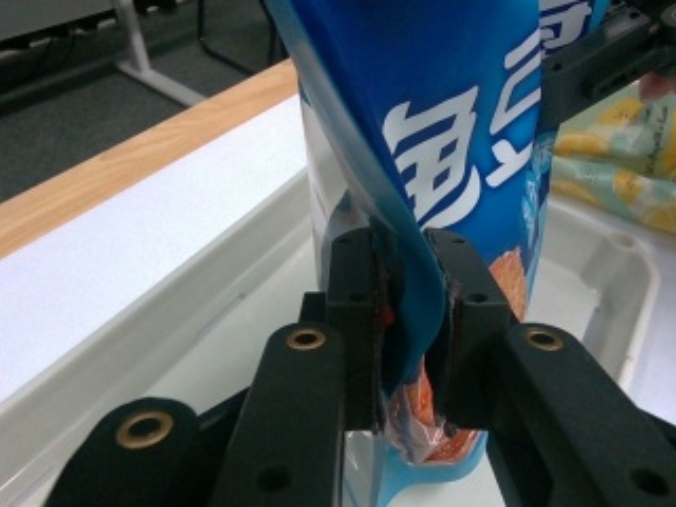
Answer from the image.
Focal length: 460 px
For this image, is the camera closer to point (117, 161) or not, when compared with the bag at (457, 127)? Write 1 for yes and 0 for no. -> 0
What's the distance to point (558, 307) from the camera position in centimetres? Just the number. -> 26.6
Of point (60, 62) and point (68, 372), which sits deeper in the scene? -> point (60, 62)
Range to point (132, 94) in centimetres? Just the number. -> 165.9
